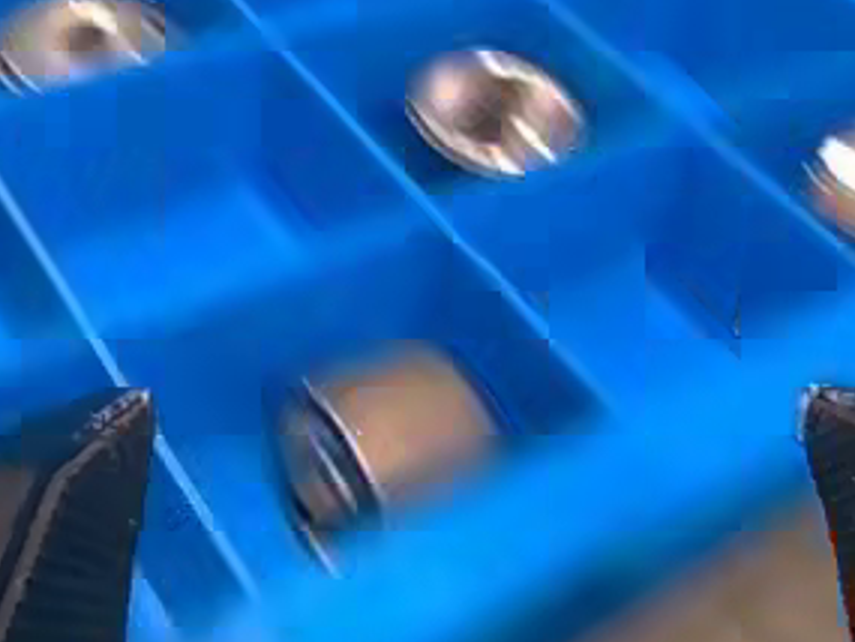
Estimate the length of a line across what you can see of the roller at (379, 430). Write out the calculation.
Actual size ≈ 3.3 cm
Edge pixels: (281, 483), (471, 381)
Size in pixels = √((471 − 281)² + (483 − 381)²) = 216 px
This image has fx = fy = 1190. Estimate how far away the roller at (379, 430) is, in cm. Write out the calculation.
Distance = focal length × actual size / size in pixels = 1190 × 3.3 / 216 = 18.2 cm
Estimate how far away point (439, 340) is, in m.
0.193
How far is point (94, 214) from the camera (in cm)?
21.4
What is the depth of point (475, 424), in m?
0.175
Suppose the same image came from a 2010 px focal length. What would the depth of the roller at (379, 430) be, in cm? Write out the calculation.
Distance = focal length × actual size / size in pixels = 2010 × 3.3 / 216 = 30.7 cm
